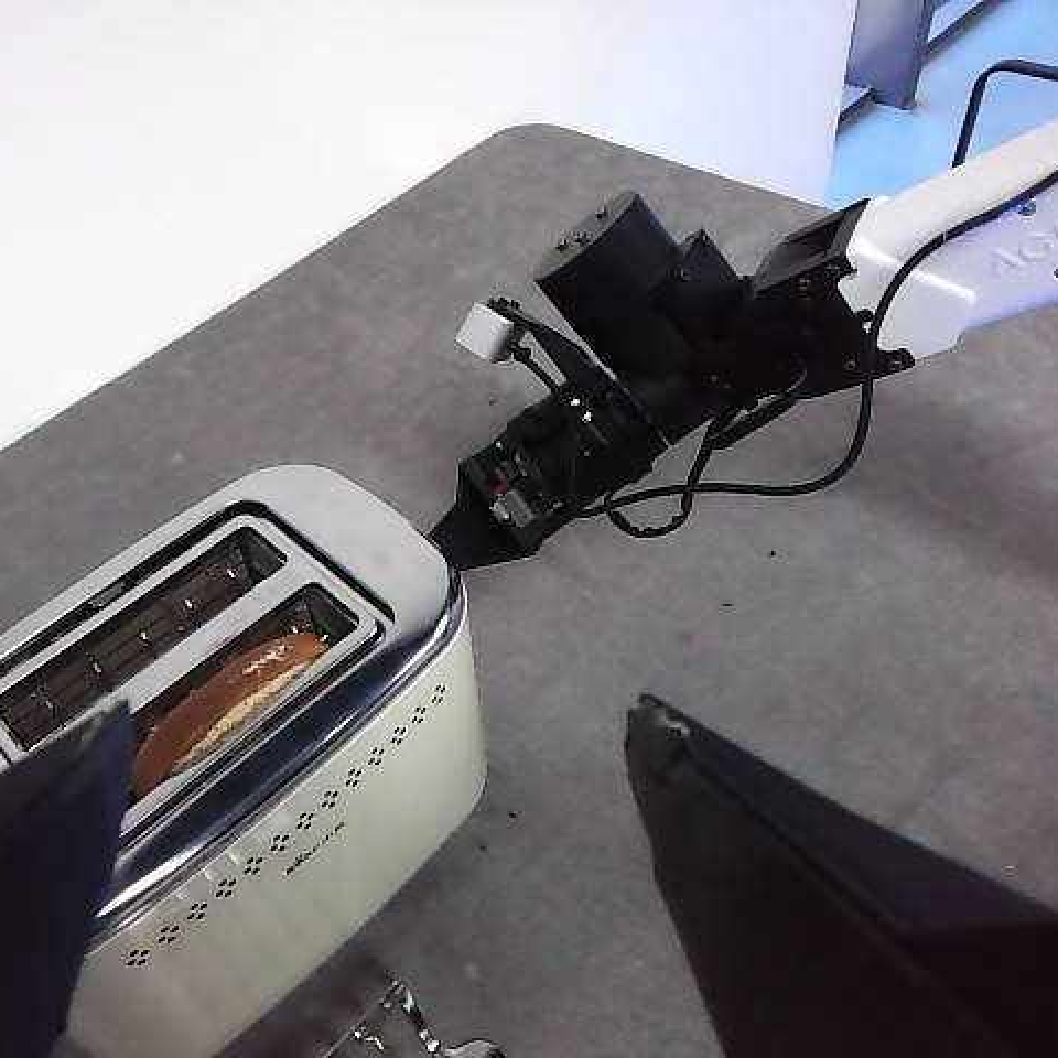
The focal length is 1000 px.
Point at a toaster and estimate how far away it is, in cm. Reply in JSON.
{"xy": [270, 847], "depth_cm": 40.5}
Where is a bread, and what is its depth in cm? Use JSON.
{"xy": [217, 710], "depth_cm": 41.6}
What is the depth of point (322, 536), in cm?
47.3
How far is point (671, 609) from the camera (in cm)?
64.0
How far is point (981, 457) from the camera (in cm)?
68.6
